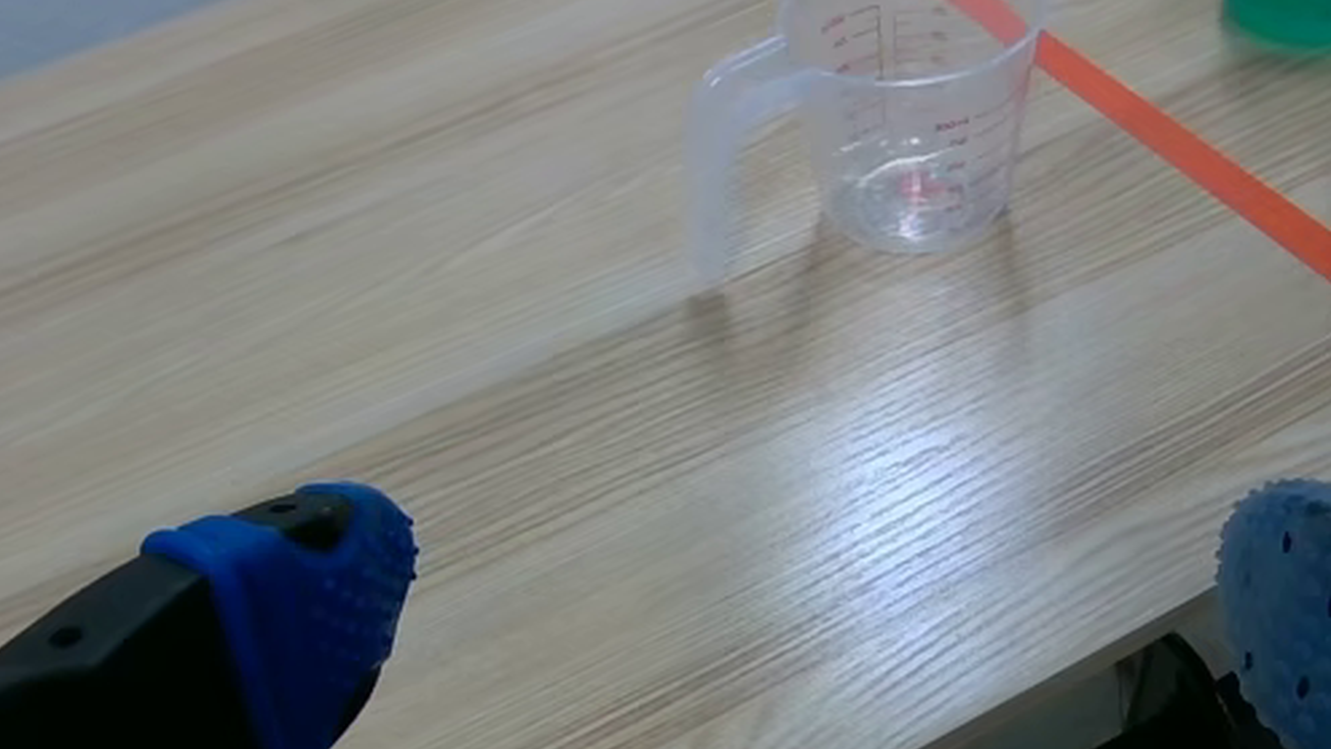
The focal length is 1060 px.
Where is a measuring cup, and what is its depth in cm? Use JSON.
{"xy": [900, 52], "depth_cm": 41.0}
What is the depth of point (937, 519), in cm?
33.6
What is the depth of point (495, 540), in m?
0.354
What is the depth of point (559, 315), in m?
0.415
